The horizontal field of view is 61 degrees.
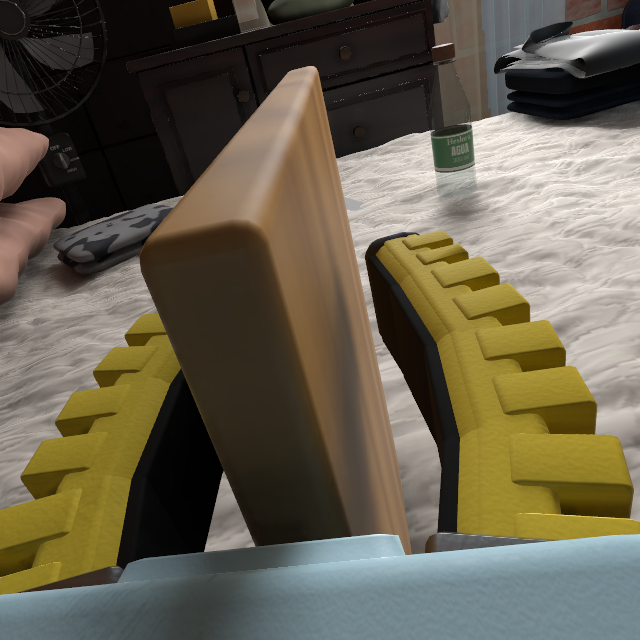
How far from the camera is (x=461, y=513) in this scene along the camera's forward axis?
66 mm

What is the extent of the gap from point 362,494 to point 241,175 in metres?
0.061

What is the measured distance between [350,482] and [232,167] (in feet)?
0.166

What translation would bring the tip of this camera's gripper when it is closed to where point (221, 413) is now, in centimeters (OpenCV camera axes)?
(-1.2, 1.4, -7.8)

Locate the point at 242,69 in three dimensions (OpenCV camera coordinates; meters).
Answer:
(-0.175, -0.566, 1.223)

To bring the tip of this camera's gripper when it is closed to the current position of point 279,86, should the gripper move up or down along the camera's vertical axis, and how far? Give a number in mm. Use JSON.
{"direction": "up", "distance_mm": 72}

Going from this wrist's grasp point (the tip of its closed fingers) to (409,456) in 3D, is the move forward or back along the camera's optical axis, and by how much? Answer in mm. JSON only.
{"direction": "forward", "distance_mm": 198}

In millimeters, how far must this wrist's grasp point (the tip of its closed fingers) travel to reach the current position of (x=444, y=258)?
37

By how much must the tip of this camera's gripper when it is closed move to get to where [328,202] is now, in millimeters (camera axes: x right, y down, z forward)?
(2, -29, 8)

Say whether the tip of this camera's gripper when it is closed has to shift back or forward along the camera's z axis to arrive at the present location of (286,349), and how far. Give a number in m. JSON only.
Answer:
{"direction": "back", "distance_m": 0.081}

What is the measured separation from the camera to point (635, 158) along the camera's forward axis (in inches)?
28.56

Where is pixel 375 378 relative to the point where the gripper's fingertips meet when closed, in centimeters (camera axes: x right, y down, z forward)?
(2.4, 2.9, 9.6)

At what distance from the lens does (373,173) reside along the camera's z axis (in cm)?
96.9

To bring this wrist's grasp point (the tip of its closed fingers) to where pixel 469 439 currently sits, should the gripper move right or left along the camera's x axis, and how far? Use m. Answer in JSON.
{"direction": "right", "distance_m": 0.020}

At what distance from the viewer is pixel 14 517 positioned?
3.08 inches

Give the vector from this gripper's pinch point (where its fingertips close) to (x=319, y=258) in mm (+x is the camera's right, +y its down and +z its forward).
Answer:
(0, -8, -41)

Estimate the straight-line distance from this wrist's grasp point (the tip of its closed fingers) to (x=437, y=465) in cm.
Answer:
22.0

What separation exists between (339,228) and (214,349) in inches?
4.87

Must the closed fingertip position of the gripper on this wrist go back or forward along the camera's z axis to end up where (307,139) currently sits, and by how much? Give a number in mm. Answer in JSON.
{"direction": "back", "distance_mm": 21}

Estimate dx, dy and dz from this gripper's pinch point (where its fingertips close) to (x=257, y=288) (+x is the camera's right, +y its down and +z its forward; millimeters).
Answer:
(-7, 0, -85)
